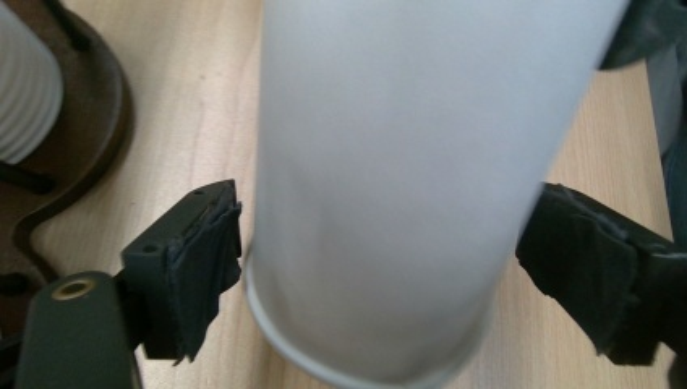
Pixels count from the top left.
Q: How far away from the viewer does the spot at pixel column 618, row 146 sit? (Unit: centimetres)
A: It's 20.0cm away.
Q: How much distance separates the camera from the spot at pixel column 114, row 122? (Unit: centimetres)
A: 14.8cm.
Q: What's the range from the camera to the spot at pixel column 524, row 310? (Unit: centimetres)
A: About 16.4cm.
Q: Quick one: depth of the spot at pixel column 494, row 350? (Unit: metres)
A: Maybe 0.157m.
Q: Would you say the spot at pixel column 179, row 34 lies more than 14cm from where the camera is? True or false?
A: true
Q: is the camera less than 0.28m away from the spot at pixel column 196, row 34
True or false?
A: true
